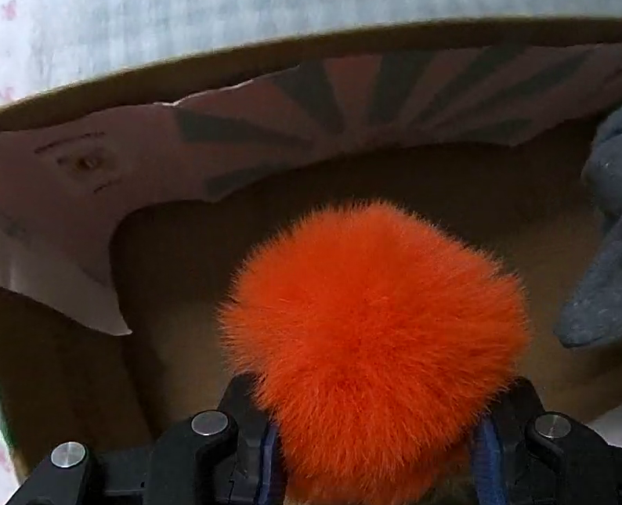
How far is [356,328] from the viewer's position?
8.7 centimetres

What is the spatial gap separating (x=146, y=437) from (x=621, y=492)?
0.20m

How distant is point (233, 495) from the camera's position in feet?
0.23

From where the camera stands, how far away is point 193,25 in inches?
9.96

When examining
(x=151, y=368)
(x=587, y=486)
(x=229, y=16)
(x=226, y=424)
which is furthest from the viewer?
(x=229, y=16)

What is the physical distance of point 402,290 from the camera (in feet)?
0.29

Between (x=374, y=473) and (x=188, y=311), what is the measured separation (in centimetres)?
15.7

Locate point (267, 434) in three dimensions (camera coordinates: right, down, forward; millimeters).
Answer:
(-9, 33, 83)

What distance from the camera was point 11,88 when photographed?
236mm

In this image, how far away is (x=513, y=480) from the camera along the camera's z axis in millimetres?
68

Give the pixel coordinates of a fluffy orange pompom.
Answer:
(374, 360)

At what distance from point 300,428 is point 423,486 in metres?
0.03

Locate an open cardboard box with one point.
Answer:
[52, 360]

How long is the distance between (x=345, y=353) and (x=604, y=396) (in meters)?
0.20

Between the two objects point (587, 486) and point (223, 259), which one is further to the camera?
point (223, 259)

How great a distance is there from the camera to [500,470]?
0.07 meters

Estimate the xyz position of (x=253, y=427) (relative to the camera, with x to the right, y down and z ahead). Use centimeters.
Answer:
(-1.1, 3.2, 8.4)

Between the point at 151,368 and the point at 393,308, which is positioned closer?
the point at 393,308

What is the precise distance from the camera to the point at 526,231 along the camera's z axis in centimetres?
24.0
